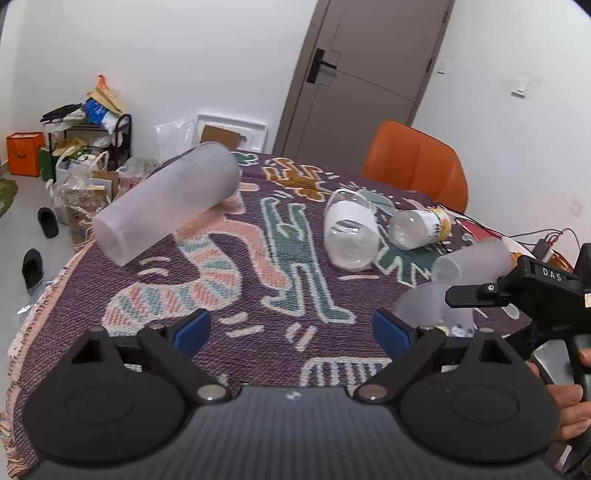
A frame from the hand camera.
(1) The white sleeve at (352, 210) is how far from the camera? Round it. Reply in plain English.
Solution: 13 in.
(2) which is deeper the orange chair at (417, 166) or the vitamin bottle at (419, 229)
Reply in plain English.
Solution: Looks like the orange chair.
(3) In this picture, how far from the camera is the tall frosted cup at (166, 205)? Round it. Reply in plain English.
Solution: It's about 11 in away.
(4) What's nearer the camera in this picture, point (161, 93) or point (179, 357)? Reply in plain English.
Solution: The nearer one is point (179, 357).
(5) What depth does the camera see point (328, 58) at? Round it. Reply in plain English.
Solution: Estimated at 55 in.
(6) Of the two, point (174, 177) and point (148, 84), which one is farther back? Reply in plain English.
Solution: Looks like point (148, 84).
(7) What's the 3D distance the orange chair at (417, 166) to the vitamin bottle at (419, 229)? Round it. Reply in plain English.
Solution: Estimated: 25 in.
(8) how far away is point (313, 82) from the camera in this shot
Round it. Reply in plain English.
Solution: Close to 59 in.
